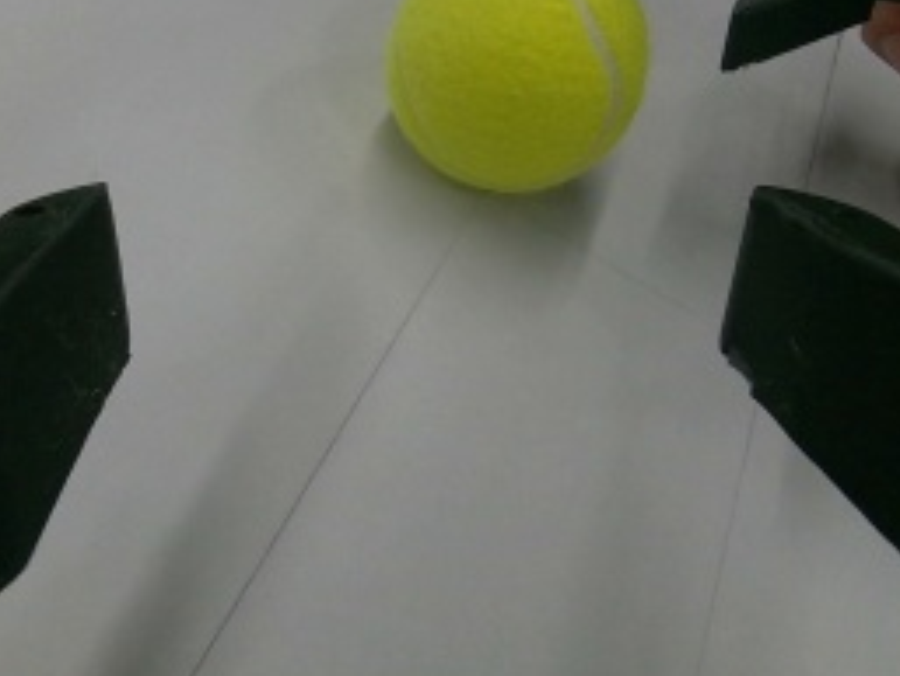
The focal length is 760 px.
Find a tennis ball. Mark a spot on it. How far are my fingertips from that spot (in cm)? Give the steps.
Where the fingertips would meet: at (411, 261), depth ≈ 10.8 cm
Tennis ball: at (520, 47), depth ≈ 17.1 cm
Forward = object depth - fingertip depth = 17.1 - 10.8 = 6.3 cm
Right of the fingertips ≈ 2.7 cm
Down from the fingertips ≈ -5.1 cm
Distance = √(forward² + right² + down²) = √(6.3² + 2.7² + (-5.1)²) = 8.5 cm
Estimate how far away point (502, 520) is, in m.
0.170
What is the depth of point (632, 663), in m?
0.160
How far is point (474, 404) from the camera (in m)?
0.184
